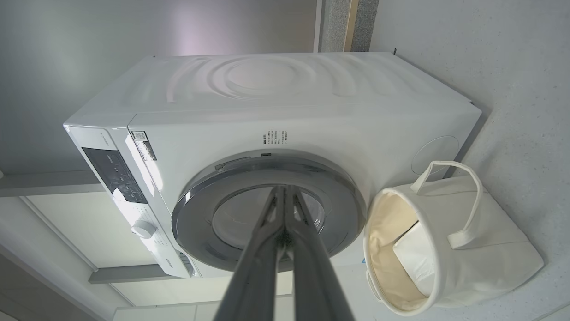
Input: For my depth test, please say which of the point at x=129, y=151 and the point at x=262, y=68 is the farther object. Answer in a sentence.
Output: It's the point at x=262, y=68.
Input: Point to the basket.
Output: x=490, y=251
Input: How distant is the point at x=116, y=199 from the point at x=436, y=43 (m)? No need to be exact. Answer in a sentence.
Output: My estimate is 0.91 m.
